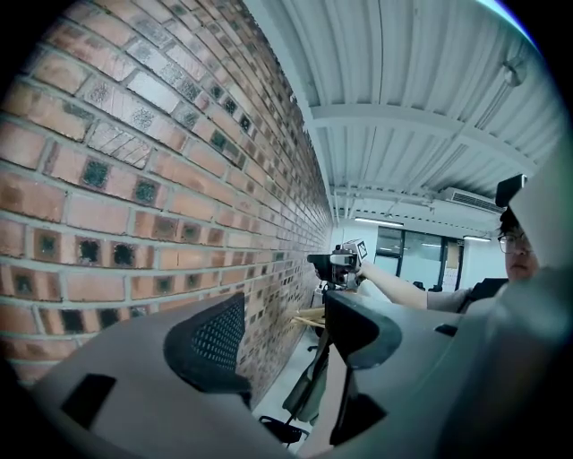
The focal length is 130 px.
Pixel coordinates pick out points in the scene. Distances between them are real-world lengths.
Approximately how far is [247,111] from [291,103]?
16.92 inches

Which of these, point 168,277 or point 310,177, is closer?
point 168,277

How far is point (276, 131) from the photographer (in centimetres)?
51.8

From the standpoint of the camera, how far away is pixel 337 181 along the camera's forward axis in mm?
2403

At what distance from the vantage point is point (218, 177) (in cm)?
32.2

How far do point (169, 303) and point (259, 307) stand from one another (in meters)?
0.448

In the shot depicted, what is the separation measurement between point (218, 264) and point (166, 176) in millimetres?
262

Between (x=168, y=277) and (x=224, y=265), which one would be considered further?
(x=224, y=265)

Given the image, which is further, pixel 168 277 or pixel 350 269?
pixel 350 269

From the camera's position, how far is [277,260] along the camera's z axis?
724 mm

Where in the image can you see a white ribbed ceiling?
(421, 82)

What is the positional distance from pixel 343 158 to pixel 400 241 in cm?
349.0

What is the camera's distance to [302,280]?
1.317m

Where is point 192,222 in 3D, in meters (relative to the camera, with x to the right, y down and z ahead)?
(-0.214, -0.013, 0.275)

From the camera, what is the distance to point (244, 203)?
432 millimetres

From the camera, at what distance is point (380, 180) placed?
6.526 ft

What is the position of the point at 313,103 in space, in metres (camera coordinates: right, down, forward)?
(0.271, -1.193, 1.004)

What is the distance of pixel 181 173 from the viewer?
0.759ft
